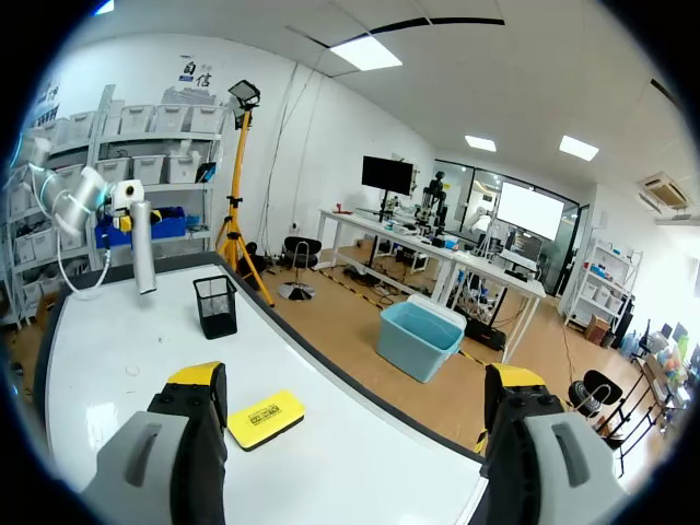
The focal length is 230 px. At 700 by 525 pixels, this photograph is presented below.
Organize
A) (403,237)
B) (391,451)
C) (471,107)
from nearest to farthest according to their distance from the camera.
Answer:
(391,451) < (403,237) < (471,107)

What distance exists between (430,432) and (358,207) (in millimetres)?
3792

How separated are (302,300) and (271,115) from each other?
6.958ft

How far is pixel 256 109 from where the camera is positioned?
194.3 cm

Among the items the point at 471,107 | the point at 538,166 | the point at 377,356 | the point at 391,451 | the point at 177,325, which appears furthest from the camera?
the point at 538,166

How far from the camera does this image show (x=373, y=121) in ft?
11.10

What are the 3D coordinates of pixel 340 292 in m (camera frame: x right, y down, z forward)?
(-0.157, 0.257, 2.384)

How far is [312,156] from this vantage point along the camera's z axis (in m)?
2.79

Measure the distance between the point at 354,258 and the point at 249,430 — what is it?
3.35 meters

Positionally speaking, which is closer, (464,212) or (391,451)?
(391,451)

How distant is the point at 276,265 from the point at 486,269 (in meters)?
2.28

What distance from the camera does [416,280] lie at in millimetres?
3184

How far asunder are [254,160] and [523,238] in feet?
9.36

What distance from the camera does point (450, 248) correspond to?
1867 mm

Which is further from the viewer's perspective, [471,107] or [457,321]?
[471,107]

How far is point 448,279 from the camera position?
176.3cm

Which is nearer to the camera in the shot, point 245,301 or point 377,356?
point 245,301

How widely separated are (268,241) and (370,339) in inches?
71.46

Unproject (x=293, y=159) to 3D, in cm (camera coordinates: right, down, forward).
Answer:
(-77.9, -136.2, 259.4)

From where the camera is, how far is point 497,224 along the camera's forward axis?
2.43 meters

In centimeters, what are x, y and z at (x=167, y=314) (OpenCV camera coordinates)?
(-42.6, 10.6, 38.6)

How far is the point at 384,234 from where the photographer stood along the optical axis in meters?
2.01

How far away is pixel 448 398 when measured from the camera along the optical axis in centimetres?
123.4
